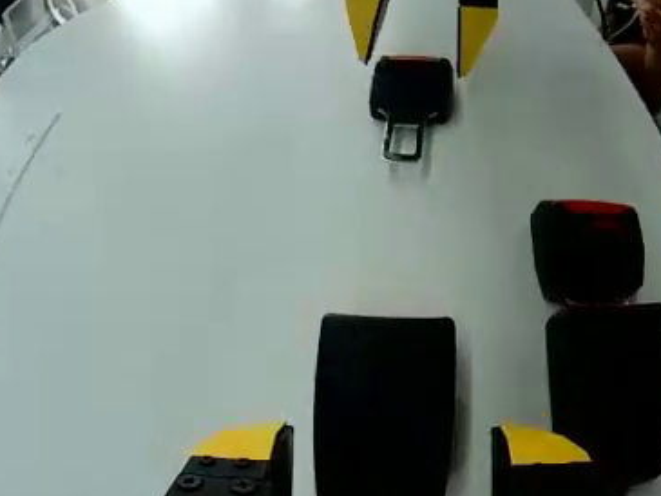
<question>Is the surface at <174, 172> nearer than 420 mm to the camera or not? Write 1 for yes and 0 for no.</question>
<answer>1</answer>
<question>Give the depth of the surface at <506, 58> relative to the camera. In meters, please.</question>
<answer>It's roughly 0.241 m from the lens.</answer>
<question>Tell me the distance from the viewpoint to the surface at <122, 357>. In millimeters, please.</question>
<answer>About 176 mm.</answer>
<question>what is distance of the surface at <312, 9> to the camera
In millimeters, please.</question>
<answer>About 323 mm from the camera.</answer>
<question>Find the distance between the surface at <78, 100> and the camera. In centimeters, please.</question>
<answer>About 33.0 cm.</answer>
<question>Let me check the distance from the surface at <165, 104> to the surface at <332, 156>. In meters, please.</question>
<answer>The distance is about 0.165 m.</answer>
